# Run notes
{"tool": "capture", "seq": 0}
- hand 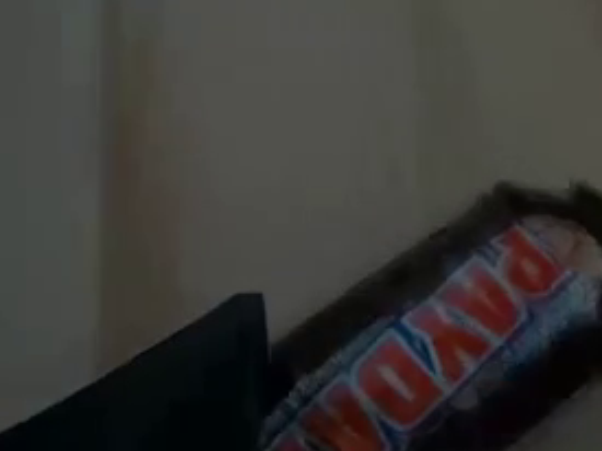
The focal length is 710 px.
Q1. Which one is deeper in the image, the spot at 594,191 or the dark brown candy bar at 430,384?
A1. The spot at 594,191

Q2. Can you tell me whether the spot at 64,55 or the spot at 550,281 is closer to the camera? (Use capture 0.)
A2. The spot at 550,281

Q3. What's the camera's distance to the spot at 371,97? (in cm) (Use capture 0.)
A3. 14.3 centimetres

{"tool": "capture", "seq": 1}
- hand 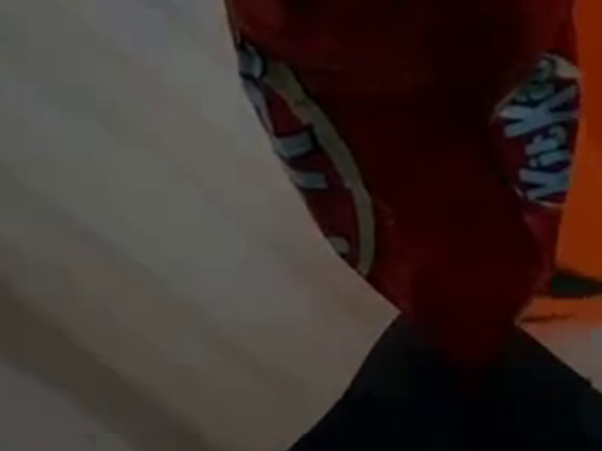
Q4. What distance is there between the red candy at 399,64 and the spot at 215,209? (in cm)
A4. 19.3 centimetres

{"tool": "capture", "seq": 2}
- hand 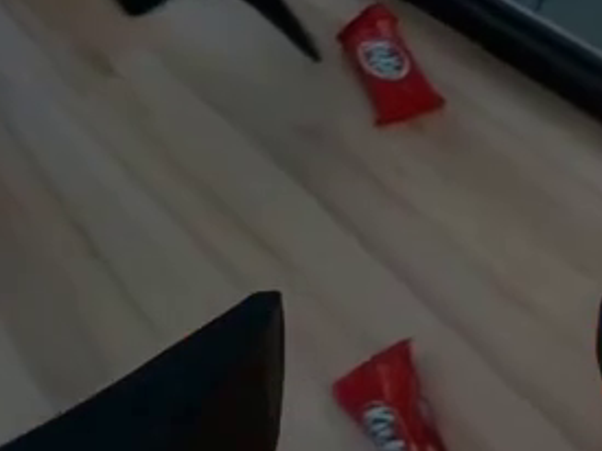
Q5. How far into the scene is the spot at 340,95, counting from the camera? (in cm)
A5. 37.8 centimetres

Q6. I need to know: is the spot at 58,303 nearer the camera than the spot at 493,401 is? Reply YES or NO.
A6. NO

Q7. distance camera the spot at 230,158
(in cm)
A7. 36.7 centimetres

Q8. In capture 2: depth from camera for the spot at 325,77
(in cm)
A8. 38.8 centimetres

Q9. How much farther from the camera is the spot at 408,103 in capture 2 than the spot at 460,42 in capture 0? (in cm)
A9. 20.9 centimetres

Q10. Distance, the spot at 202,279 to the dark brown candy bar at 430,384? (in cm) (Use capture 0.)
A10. 4.6 centimetres

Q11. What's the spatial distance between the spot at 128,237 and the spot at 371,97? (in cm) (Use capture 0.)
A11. 5.4 centimetres

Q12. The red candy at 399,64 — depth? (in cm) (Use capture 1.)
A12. 6.8 centimetres

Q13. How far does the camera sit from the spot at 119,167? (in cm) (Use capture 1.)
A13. 25.3 centimetres

